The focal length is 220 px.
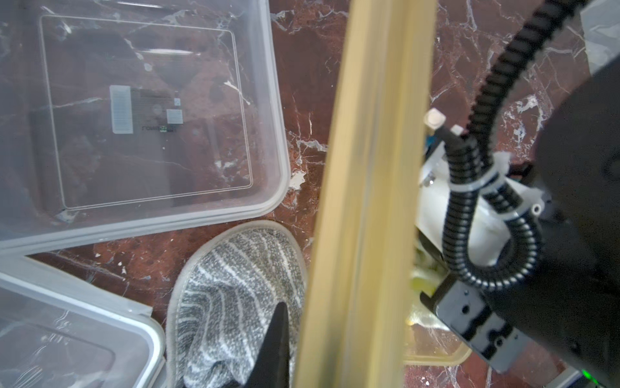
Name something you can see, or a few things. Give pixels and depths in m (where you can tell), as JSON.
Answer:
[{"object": "larger clear lunch box", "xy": [67, 335]}, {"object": "grey striped cloth", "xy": [229, 301], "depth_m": 0.152}]

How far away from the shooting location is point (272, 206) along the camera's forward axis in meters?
0.193

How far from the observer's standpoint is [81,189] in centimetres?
15.9

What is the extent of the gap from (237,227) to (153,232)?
0.205ft

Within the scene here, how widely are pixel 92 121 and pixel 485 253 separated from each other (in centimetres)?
27.2

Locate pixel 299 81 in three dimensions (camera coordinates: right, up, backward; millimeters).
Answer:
(-9, 102, -214)

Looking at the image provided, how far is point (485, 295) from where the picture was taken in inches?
4.60

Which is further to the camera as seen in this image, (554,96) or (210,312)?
(554,96)

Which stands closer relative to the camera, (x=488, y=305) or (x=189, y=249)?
(x=488, y=305)

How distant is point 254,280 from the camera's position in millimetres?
160

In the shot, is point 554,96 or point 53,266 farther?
point 554,96

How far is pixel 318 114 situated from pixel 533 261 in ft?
0.601

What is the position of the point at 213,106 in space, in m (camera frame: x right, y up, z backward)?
(-0.083, 0.070, -0.189)

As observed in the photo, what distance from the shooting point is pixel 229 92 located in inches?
7.61

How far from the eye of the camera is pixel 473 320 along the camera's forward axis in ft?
0.392

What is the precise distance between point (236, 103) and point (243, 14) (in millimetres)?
80

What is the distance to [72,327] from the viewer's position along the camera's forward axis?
6.00 inches

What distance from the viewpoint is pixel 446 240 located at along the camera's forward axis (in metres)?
0.097
